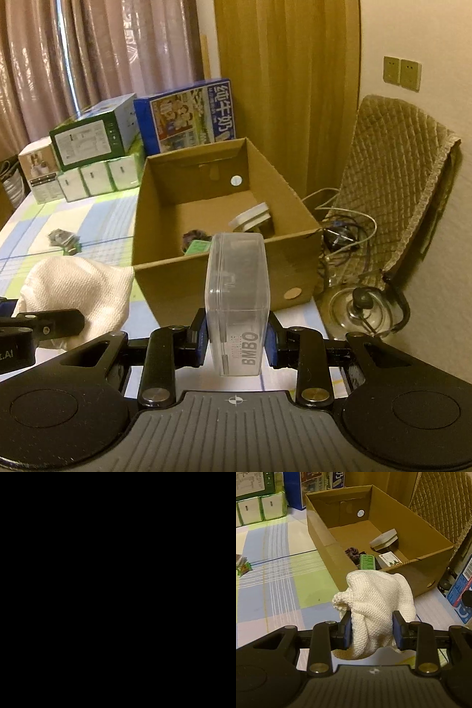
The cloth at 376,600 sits five inches from the camera.
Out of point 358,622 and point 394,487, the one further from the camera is point 394,487.
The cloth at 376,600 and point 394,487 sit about forty inches from each other.
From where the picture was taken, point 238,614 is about fourteen inches away.
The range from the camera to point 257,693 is two inches.
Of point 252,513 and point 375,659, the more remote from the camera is point 252,513.
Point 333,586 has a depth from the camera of seventeen inches.
